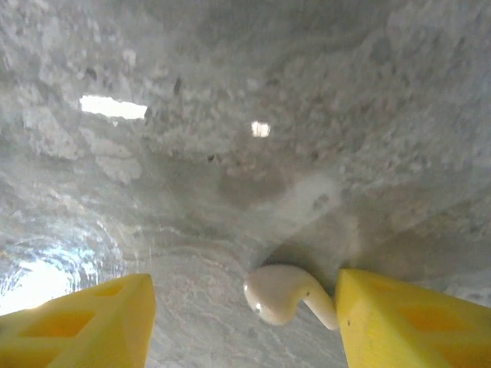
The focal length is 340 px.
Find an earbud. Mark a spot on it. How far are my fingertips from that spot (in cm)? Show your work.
Where the fingertips would meet: at (245, 287), depth ≈ 9.4 cm
Earbud: at (276, 287), depth ≈ 8.9 cm
Ahead = object depth - fingertip depth = 8.9 - 9.4 = -0.5 cm
Right of the fingertips ≈ 0.8 cm
Down from the fingertips ≈ -0.2 cm
Distance = √(ahead² + right² + down²) = √((-0.5)² + 0.8² + (-0.2)²) = 1.0 cm
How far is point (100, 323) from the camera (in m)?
0.065
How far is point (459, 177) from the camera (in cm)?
6.7
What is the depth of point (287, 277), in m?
0.090
